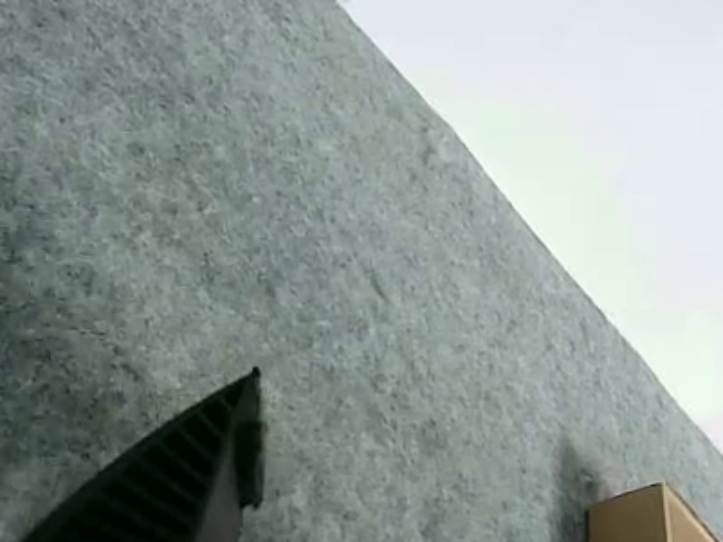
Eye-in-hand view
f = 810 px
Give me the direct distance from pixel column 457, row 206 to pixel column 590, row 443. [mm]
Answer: 151 millimeters
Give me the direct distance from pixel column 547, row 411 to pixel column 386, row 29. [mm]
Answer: 230 millimeters
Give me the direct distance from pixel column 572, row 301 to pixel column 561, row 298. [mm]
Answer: 15 millimeters
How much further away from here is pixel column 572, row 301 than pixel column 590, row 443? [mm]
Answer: 78 millimeters
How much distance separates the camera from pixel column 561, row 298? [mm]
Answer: 526 millimeters
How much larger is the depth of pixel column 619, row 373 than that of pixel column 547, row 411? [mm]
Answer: 114 millimeters
